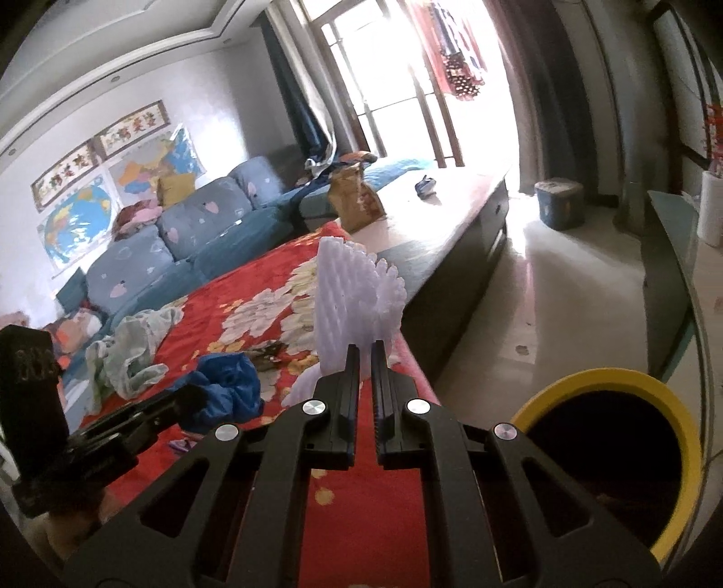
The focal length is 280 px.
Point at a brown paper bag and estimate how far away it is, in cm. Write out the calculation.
Pixel: (357, 205)
Opposite edges: (339, 169), (367, 225)
Size in the image = sqrt((367 - 339)**2 + (225 - 169)**2) = 63 px
Physical size ~ 24.6 cm
Depth = focal length * physical size / size in the image = 280 * 24.6 / 63 = 109.3 cm
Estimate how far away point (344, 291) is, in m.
0.12
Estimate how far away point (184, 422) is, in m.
0.14
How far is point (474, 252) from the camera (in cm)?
94.0
